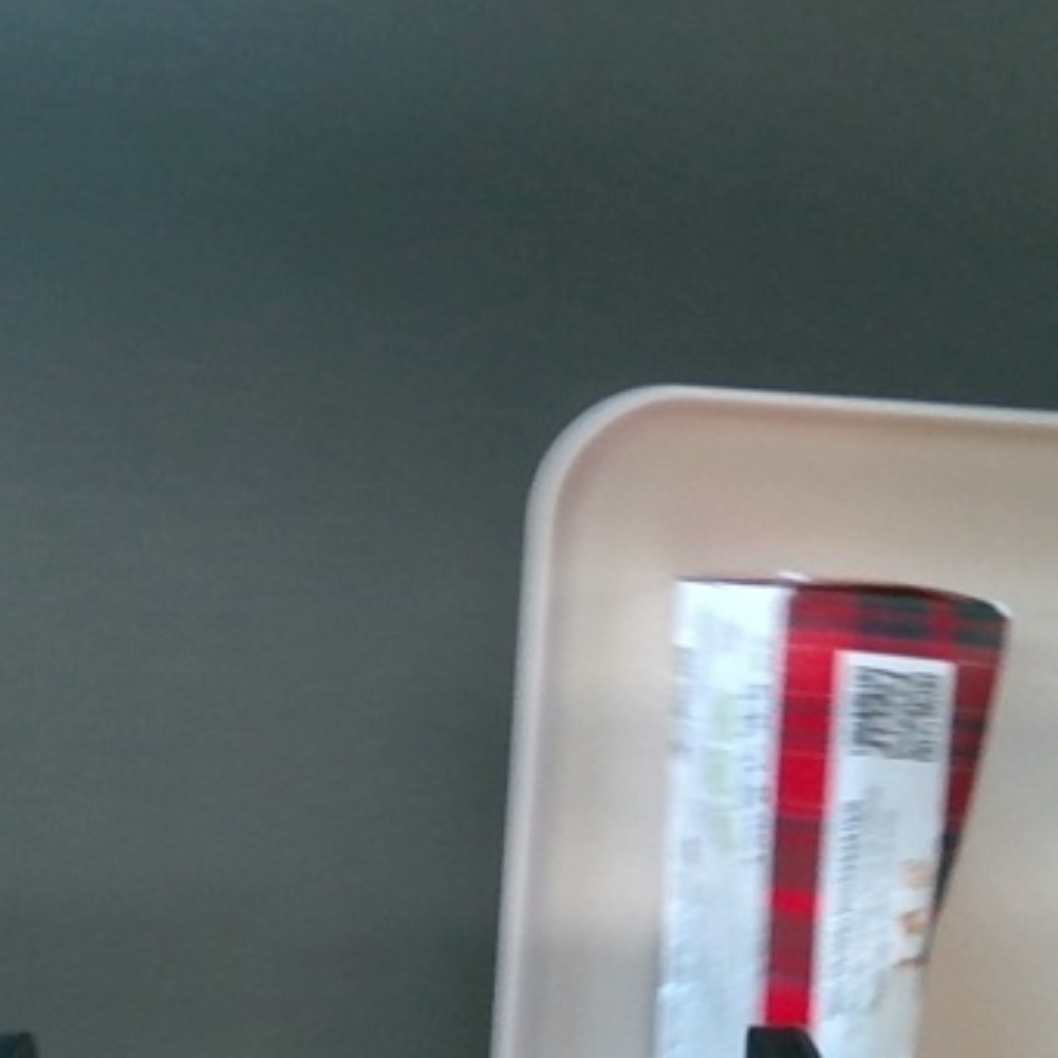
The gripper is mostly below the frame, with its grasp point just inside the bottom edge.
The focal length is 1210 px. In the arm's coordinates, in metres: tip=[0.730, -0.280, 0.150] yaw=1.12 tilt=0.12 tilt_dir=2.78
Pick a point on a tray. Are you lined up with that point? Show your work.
Tray: at (543, 823)
Where the gripper would land: (428, 829)
Error right in the image ≈ 0.030 m
Error up in the image ≈ 0.002 m
Image right, in the arm's axes = (cos(yaw), sin(yaw)) = (cos(1.12), sin(1.12)) = (0.436, 0.900)
Image up, in the arm's axes = (-sin(yaw), cos(yaw)) = (-0.900, 0.436)
Move = error right * image right + error up * image up = 0.030 * (0.436, 0.900) + 0.002 * (-0.900, 0.436) = (0.011, 0.028) m
Target = tip + move = (0.730, -0.280) + (0.011, 0.028) = (0.741, -0.252) m
Length of the move = sqrt(0.011^2 + 0.028^2) = 0.030 m
Lined up (within 0.02 m)? 0.030 >= 0.02, so no
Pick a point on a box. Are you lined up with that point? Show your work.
Box: at (838, 854)
Where the gripper would land: (428, 829)
Error right in the image ≈ 0.080 m
Error up in the image ≈ 0.012 m, ignoring height (the point only appears below the landing spot because of the viewpoint)
Image right, in the arm's axes = (cos(yaw), sin(yaw)) = (cos(1.12), sin(1.12)) = (0.436, 0.900)
Image up, in the arm's axes = (-sin(yaw), cos(yaw)) = (-0.900, 0.436)
Move = error right * image right + error up * image up = 0.080 * (0.436, 0.900) + 0.012 * (-0.900, 0.436) = (0.024, 0.077) m
Target = tip + move = (0.730, -0.280) + (0.024, 0.077) = (0.754, -0.203) m
Length of the move = sqrt(0.024^2 + 0.077^2) = 0.081 m
Lined up (within 0.02 m)? 0.081 >= 0.02, so no
